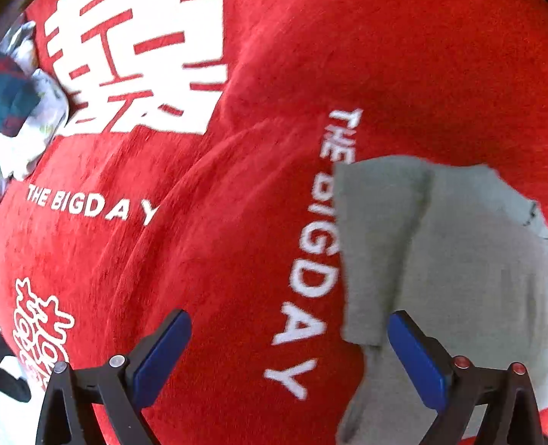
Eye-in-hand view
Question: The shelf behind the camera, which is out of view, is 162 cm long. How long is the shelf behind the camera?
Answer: 162 cm

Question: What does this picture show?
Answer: A two-fingered gripper is positioned over a wrinkled red sheet of material with white printing, with a piece of grey fabric lying on top at the right.

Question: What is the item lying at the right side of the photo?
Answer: It is a piece of soft grey fabric that looks like a folded garment.

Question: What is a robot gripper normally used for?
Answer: Grasping and holding objects

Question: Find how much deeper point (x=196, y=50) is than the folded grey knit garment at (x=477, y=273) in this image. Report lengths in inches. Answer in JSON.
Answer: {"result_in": 2.7}

